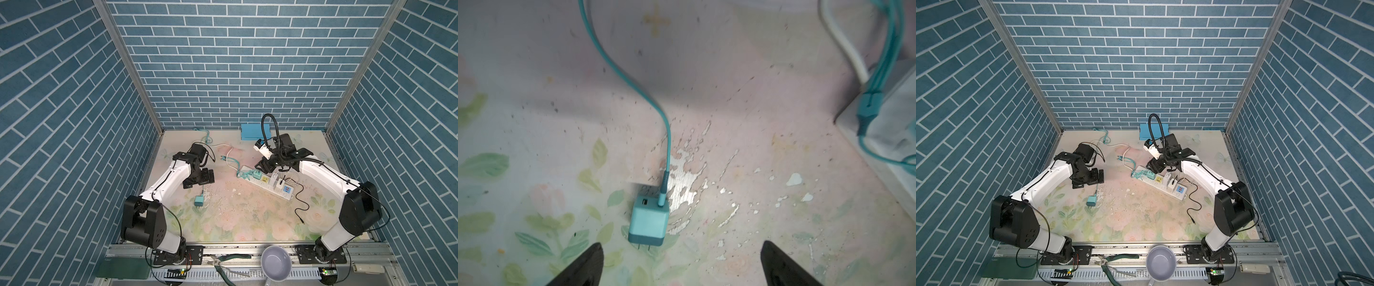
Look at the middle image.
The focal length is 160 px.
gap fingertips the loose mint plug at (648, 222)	0.087 m
